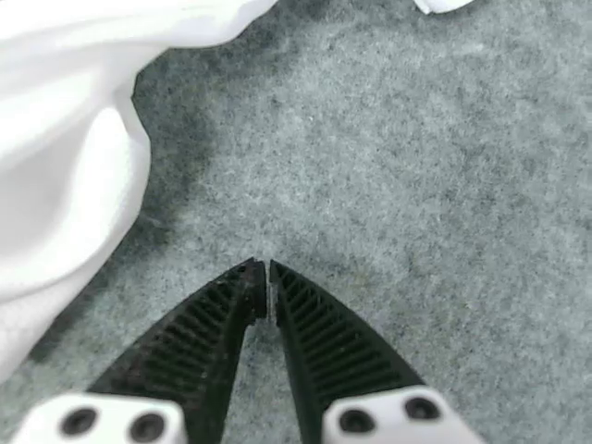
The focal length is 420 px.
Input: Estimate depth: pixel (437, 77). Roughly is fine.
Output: 149 mm
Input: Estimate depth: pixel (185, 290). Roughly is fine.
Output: 134 mm
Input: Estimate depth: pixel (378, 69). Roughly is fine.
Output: 145 mm
